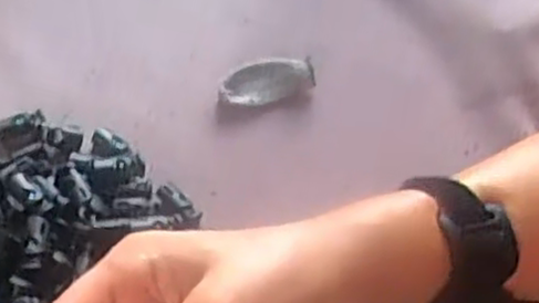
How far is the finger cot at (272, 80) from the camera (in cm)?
47.8
